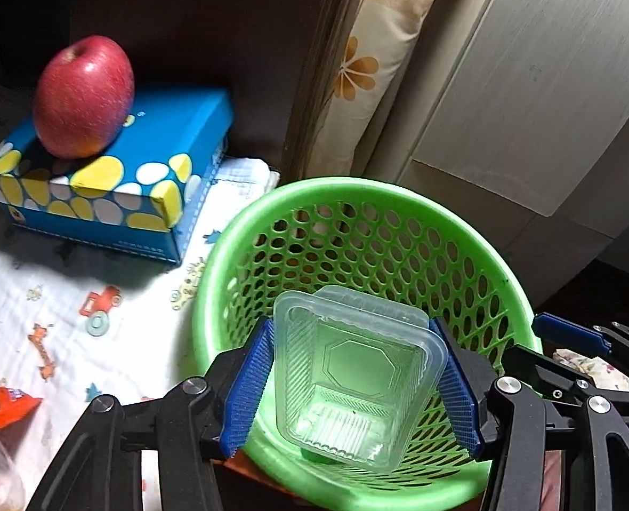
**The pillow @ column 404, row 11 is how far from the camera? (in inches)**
16.8 inches

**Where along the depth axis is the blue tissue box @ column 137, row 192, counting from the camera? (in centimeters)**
18.5 centimeters

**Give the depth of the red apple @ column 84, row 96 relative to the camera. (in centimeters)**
15.6 centimeters

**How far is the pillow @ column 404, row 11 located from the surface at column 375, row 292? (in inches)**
18.2 inches

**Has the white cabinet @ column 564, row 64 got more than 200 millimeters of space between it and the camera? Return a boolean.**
true

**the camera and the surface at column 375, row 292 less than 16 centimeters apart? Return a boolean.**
false

